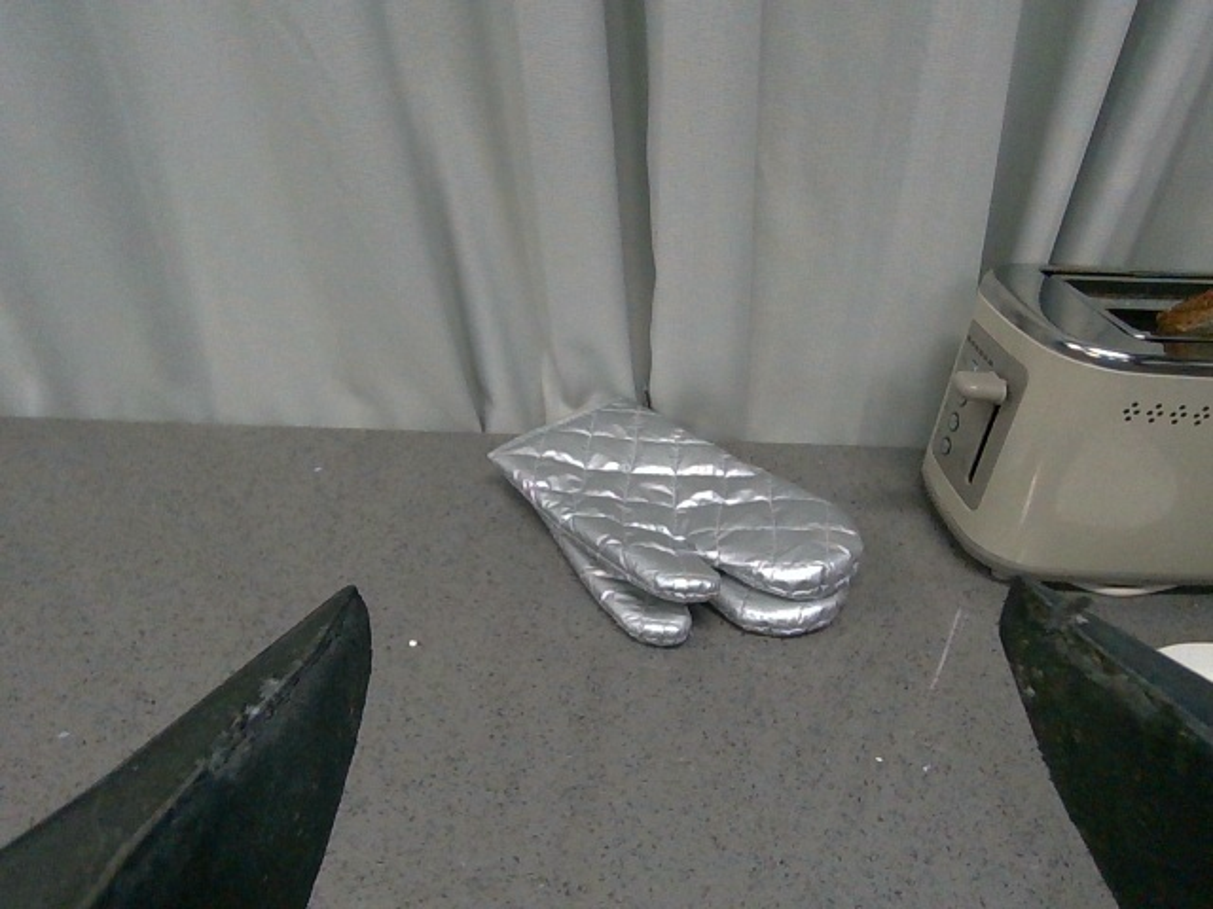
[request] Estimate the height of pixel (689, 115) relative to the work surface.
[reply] It's 27.7 cm up.
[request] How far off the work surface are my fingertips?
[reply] I'd estimate 28.2 cm.
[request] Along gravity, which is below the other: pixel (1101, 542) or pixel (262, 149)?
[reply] Pixel (1101, 542) is lower.
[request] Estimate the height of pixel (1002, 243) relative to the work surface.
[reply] Its height is 19.0 cm.
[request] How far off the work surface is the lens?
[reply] The camera is at 35.2 cm.
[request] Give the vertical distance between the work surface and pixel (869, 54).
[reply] Its height is 31.8 cm.
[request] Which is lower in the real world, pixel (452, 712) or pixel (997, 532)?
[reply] It's pixel (452, 712).
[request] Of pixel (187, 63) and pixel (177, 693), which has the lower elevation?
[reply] Pixel (177, 693) is lower.
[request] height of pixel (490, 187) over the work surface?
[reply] Its height is 21.6 cm.
